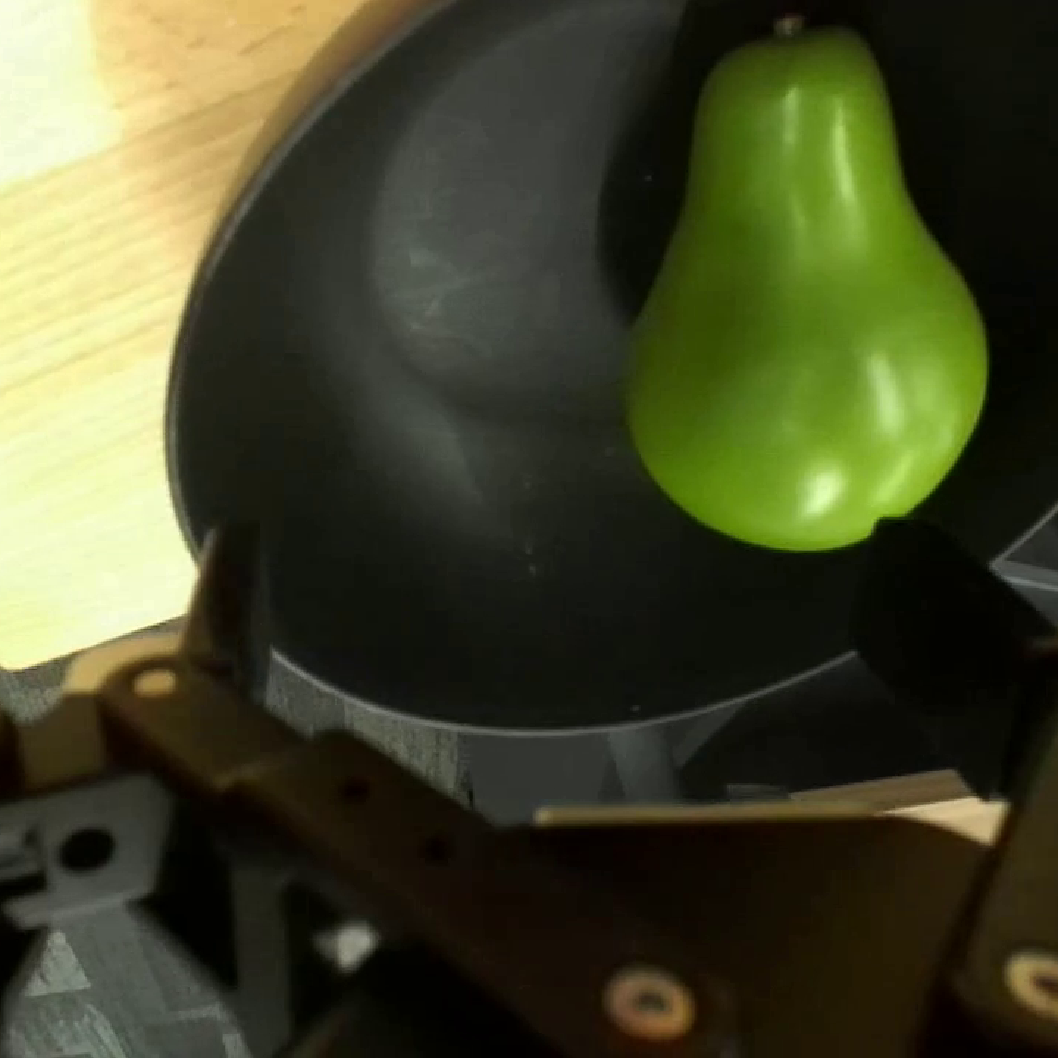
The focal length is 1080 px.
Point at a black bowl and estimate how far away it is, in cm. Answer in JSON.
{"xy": [501, 592], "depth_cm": 23.6}
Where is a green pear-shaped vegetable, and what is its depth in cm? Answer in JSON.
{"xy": [808, 354], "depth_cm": 18.4}
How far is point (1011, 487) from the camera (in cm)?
20.9
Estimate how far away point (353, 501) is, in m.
0.223
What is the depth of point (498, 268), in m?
0.220
